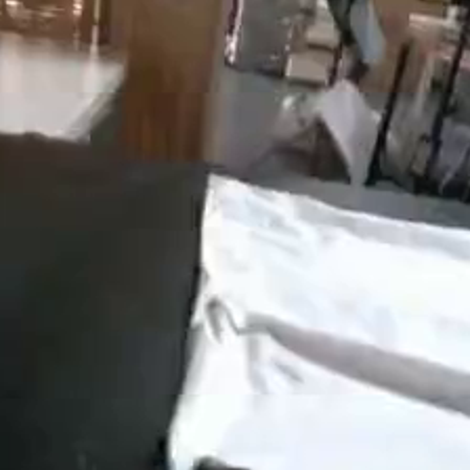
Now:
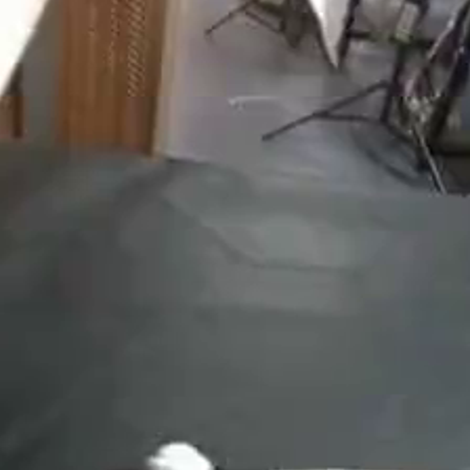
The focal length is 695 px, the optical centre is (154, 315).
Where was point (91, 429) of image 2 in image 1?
[145, 261]
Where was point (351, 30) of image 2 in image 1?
[376, 170]
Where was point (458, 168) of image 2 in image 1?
out of view
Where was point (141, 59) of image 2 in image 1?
[183, 147]
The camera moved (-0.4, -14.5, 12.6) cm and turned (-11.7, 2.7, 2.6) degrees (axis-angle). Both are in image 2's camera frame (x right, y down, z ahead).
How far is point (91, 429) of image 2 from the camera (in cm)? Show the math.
Match in image 1: (145, 261)
Lens distortion: small
Corrected for the turn = (145, 261) rotated by (11.7, -2.7, -2.6) degrees = (105, 115)
Disparity in y = 115 - 429 = -314 px
Pixels from centre = 115 - 315 = -200 px
Depth = (focal length × move down - pixels from centre × move ahead) / disparity = (695 × (-14.5) - (-200) × 12.6) / (-314) = (-10077.5 - (-2520)) / (-314) = -7557.5 / (-314) = 24.1 cm
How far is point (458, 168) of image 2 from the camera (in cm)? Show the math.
Match in image 1: out of view, so can't triangulate
Depth ≈ 228.9 cm
